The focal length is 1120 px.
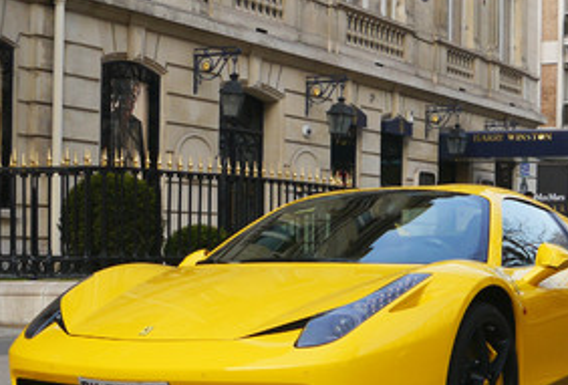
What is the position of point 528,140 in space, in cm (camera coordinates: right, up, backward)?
(545, 116, -2494)

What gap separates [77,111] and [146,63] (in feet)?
5.30

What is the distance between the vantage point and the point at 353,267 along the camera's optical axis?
543 cm

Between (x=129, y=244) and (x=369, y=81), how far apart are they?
11.0 metres

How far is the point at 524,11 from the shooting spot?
30.4m

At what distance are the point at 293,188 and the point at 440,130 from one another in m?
11.2

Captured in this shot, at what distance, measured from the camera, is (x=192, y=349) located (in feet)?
15.2

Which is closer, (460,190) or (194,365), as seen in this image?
(194,365)

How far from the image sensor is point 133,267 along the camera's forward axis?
20.2ft

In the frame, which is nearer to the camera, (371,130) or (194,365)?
(194,365)

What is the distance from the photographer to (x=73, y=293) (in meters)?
5.68

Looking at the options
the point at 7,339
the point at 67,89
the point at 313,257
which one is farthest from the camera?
the point at 67,89

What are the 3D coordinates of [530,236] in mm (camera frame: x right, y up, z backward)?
(1392, -250, -6286)

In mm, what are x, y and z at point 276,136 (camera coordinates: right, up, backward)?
(-120, 975, -19615)

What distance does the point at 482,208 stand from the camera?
6079mm

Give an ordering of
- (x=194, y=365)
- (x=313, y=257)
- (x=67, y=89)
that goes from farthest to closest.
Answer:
(x=67, y=89)
(x=313, y=257)
(x=194, y=365)

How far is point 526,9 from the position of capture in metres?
30.4

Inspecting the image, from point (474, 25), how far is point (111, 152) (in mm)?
13761

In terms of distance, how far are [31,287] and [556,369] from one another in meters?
6.59

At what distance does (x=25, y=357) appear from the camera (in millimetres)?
5099

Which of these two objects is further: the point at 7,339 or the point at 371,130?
the point at 371,130

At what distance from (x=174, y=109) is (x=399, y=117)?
7181mm

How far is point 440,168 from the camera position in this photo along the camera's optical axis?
26.2 metres
